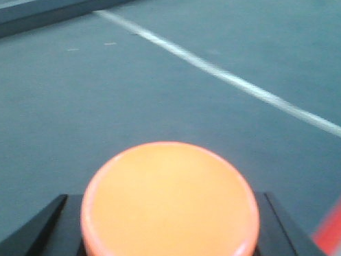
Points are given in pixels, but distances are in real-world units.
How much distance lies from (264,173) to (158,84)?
1.033 ft

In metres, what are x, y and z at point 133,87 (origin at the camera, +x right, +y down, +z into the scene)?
(-0.084, -0.093, 0.763)

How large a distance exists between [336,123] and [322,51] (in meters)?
0.314

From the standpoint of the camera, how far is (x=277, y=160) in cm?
58.2

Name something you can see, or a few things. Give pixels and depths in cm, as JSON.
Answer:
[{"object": "orange cylinder", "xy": [169, 209], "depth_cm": 9.0}]

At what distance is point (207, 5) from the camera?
4.127ft

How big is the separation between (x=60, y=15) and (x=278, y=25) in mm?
701

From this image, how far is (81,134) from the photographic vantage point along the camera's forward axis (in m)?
0.621

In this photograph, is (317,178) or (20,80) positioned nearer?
(317,178)

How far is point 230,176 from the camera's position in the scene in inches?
3.93

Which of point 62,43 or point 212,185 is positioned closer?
point 212,185

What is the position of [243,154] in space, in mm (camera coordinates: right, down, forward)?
(127, 45, 598)

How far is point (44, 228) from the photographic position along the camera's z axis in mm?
95

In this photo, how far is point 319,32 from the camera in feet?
3.358

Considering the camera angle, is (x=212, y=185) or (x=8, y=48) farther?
(x=8, y=48)

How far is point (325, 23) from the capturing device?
1.061 m

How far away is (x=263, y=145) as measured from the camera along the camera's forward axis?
588 mm

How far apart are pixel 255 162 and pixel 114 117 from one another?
0.941ft
